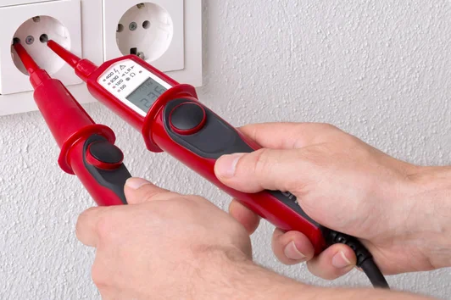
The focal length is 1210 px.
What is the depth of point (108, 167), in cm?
72.3
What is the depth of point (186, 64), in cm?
82.9
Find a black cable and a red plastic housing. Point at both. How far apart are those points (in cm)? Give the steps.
Black cable: pixel (360, 257), depth ≈ 75.9 cm
Red plastic housing: pixel (192, 158), depth ≈ 73.9 cm
Gap across the image ≈ 12.3 cm
Depth gap = 75.9 - 73.9 = 2.0 cm
Total distance = √(gap across the image² + depth gap²) = √(12.3² + 2.0²) = 12.5 cm
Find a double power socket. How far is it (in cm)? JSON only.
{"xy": [86, 29], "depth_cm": 78.4}
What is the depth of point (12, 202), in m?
0.812
